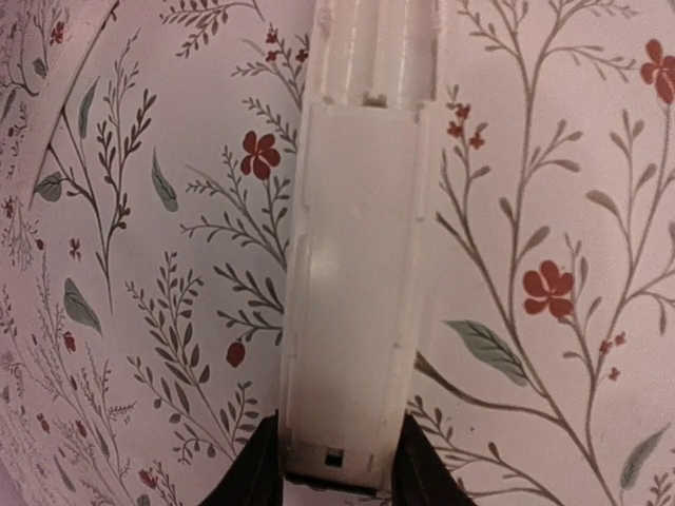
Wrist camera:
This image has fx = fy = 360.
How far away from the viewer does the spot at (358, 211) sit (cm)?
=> Roughly 7.4 centimeters.
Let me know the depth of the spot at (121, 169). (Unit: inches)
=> Roughly 4.7 inches.
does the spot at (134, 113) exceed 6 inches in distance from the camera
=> No.
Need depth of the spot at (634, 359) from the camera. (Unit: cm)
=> Roughly 7.3 centimeters.
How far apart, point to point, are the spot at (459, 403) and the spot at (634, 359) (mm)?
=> Roughly 53 millimeters.
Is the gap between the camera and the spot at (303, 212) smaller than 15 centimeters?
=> Yes.
